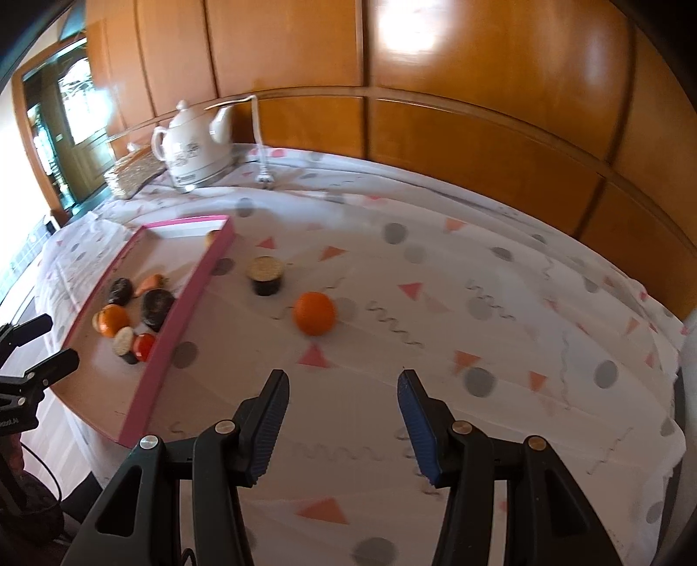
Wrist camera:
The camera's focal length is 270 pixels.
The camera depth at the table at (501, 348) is 23.3 centimeters.
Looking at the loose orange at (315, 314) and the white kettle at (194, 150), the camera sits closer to the loose orange.
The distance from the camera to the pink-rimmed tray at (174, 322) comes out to 22.9 centimeters.
